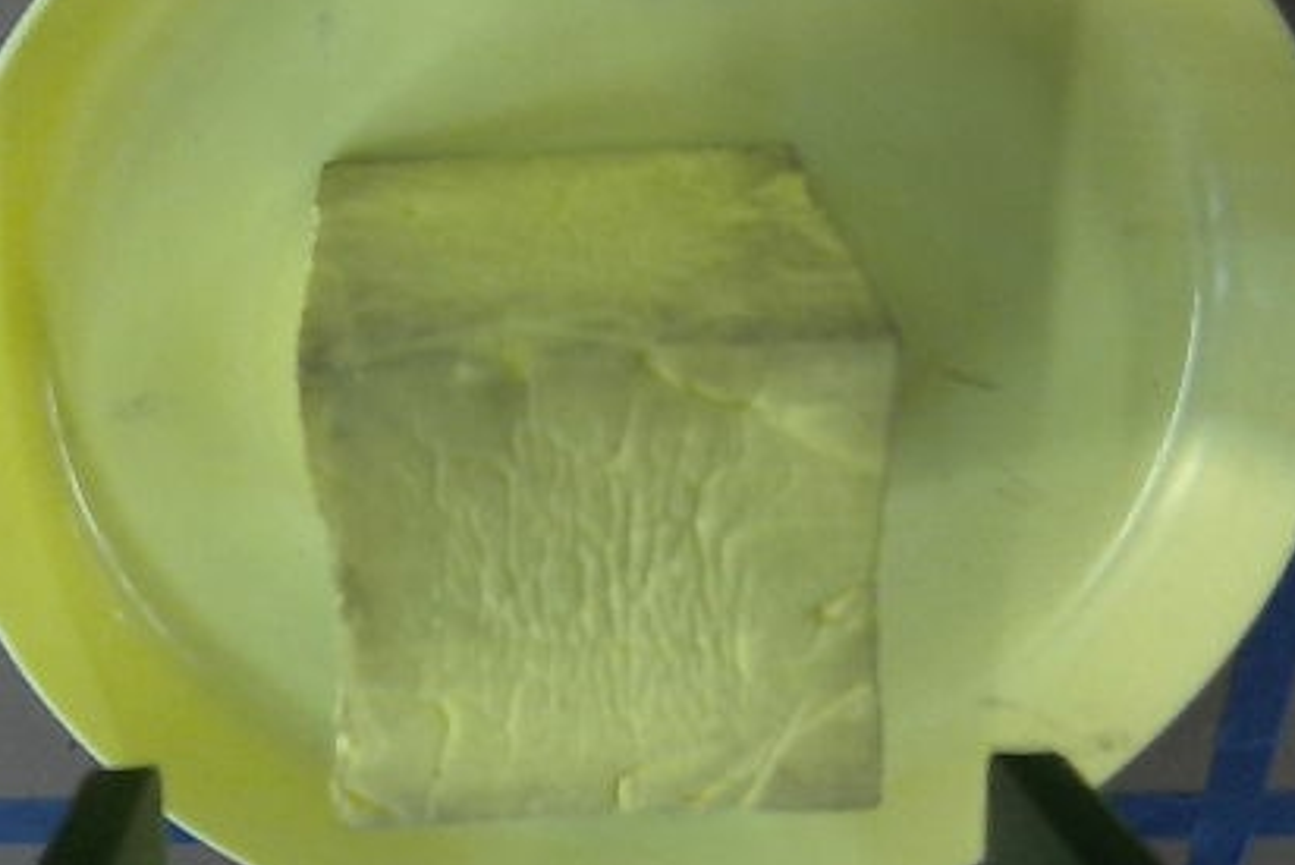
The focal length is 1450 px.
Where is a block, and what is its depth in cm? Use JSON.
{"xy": [592, 485], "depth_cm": 14.7}
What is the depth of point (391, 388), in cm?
14.3
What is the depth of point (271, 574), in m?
0.221
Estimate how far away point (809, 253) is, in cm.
16.1
